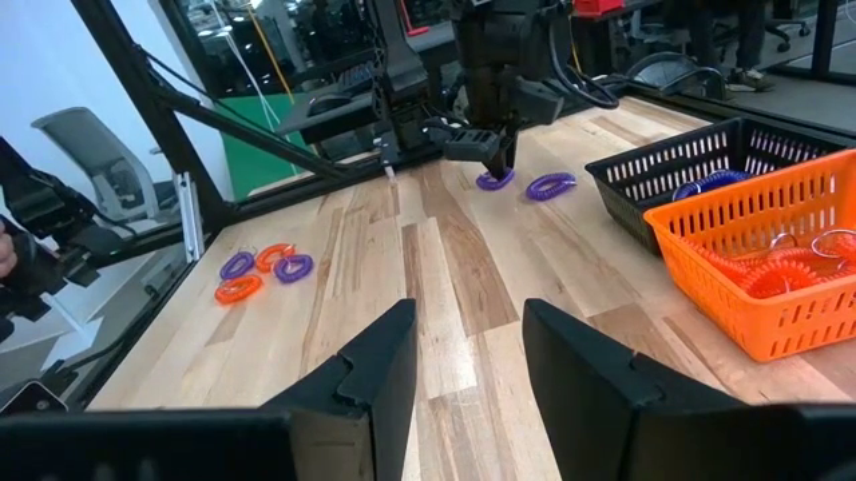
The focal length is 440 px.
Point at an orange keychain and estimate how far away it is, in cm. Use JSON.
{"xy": [281, 249], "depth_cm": 56.6}
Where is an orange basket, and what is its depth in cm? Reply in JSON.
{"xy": [797, 201], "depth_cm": 30.4}
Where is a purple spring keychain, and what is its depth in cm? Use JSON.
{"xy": [554, 185], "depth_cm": 50.6}
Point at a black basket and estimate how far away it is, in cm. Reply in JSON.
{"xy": [753, 147], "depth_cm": 38.6}
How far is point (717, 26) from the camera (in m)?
2.860
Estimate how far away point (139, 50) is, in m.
0.622
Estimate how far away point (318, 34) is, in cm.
345.3
